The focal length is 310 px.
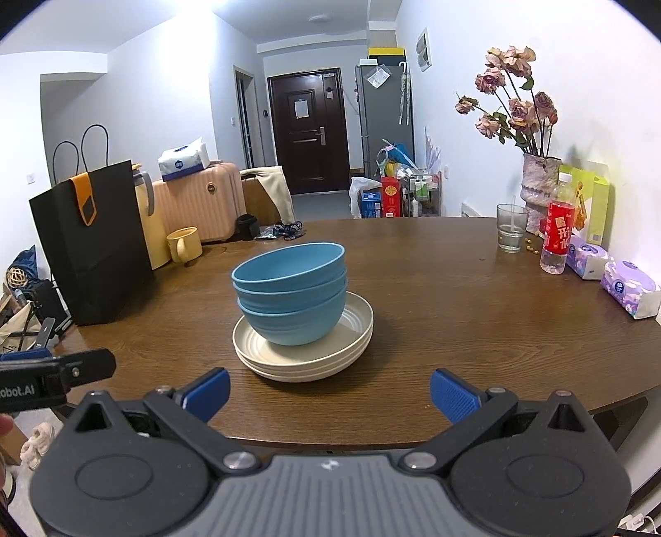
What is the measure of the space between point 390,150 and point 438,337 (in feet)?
8.95

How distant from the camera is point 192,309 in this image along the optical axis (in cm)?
57.2

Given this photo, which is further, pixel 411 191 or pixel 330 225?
pixel 411 191

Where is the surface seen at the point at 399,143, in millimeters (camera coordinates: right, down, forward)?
(693, -1568, 2794)

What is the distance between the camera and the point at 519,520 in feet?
0.11

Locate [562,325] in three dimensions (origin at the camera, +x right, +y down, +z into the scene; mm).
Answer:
(391, 45, 410)

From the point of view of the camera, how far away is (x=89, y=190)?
47.1 centimetres

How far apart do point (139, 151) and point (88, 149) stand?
75.5 centimetres

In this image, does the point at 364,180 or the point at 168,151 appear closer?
the point at 168,151

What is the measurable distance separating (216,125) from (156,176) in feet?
2.80

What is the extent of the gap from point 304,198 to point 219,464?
5041 millimetres

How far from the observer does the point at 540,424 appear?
62mm

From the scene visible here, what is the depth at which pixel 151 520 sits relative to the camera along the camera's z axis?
0.04 meters

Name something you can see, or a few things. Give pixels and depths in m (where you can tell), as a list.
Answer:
- glass (511,234)
- brown wooden table (463,306): 0.495 m
- flower vase (539,188): 0.693 m

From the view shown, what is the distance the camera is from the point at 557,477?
0.04 m

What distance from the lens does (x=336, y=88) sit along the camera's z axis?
410.6 cm

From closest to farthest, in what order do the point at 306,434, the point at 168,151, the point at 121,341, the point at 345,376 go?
the point at 306,434 < the point at 345,376 < the point at 121,341 < the point at 168,151

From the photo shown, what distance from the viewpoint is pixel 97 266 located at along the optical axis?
524 millimetres
